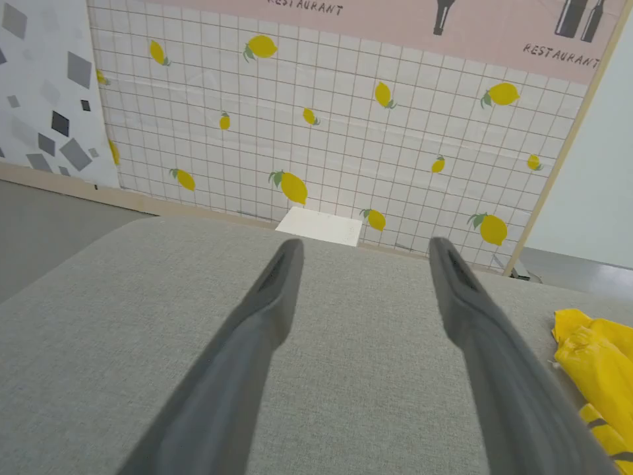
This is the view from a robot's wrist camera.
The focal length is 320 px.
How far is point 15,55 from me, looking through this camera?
36.6 in.

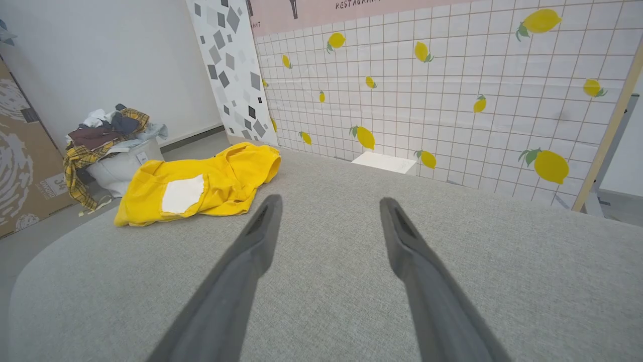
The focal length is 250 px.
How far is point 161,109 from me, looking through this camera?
69.1 in.

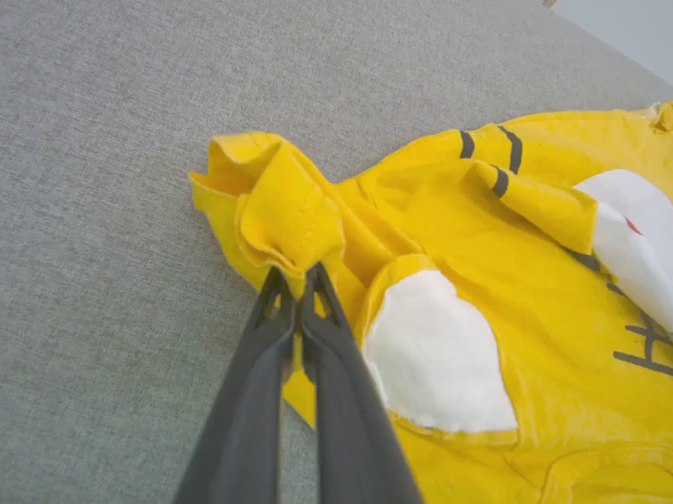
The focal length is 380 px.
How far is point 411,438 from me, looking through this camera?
5.6 in.

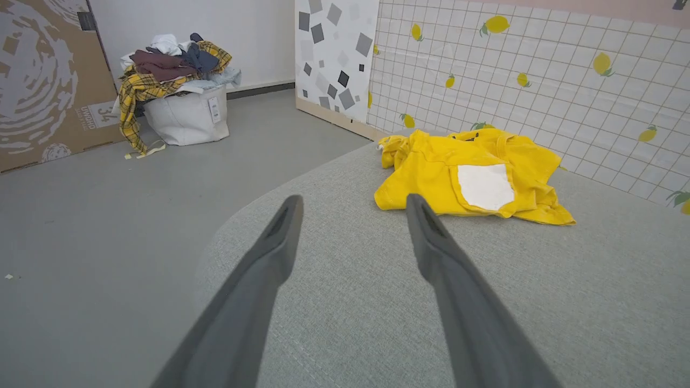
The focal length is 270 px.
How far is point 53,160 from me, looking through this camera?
42.7 in.

